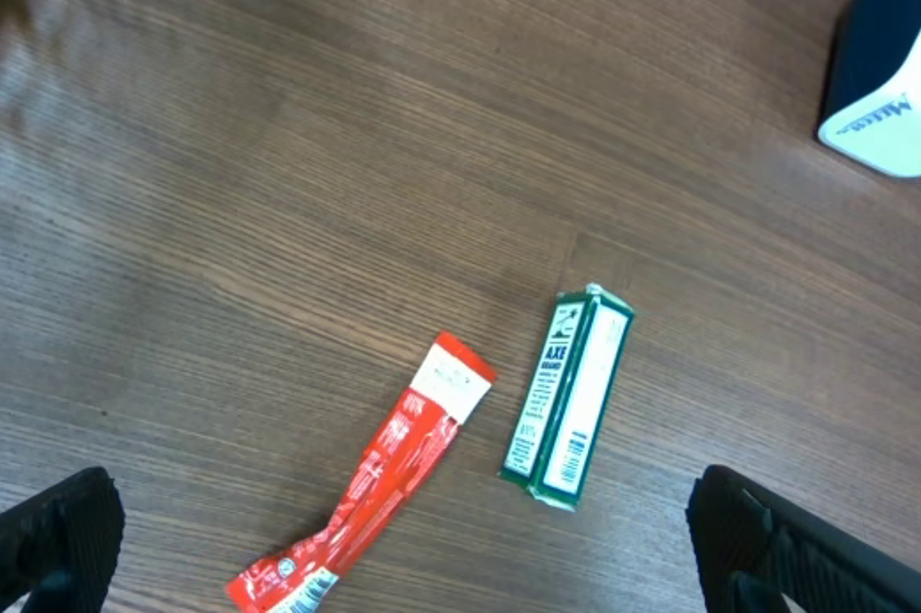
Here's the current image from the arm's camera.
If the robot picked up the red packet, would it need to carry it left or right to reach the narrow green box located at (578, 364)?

Right.

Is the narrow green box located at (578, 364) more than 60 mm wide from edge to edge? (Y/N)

N.

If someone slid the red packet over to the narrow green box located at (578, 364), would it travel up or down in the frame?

Up.

